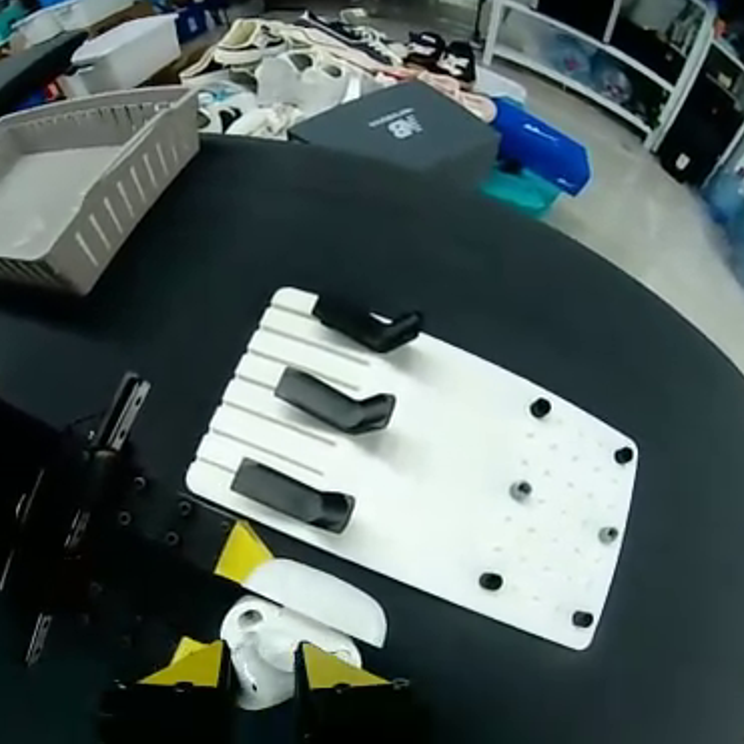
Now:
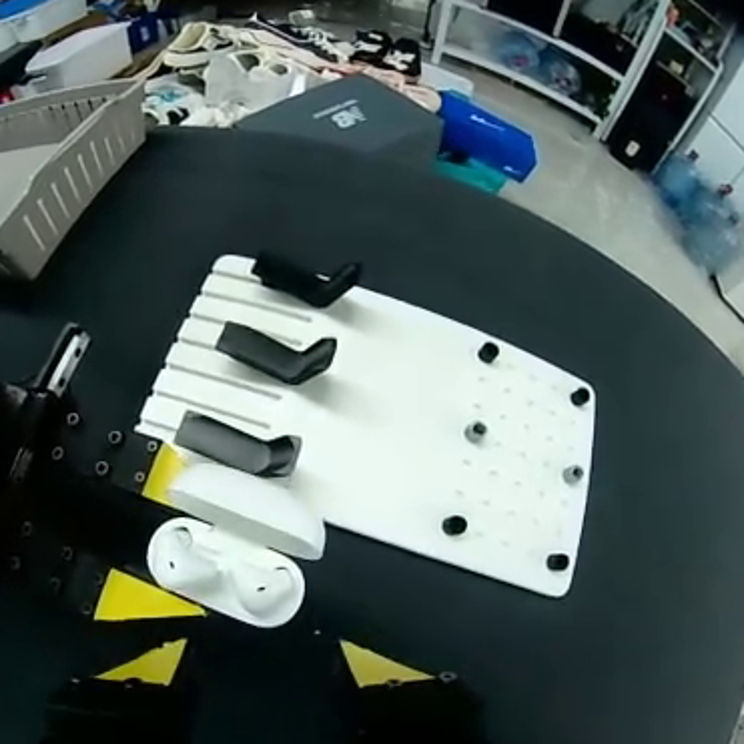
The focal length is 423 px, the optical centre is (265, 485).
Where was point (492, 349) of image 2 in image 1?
[544, 405]
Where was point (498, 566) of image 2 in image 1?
[528, 620]
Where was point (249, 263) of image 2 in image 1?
[310, 300]
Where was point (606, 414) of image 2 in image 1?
[647, 472]
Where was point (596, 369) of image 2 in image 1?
[641, 425]
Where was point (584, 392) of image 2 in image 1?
[628, 450]
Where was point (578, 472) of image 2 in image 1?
[613, 532]
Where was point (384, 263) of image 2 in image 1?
[443, 306]
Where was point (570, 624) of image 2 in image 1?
[590, 678]
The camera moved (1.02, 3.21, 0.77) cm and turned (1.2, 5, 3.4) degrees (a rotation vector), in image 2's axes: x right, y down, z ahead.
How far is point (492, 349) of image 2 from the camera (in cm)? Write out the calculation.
In image 1: (544, 405)
Lens distortion: too large to triangulate
Depth ≈ 24.1 cm
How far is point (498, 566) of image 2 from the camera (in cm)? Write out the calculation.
In image 1: (528, 620)
Lens distortion: too large to triangulate
Depth ≈ 22.8 cm
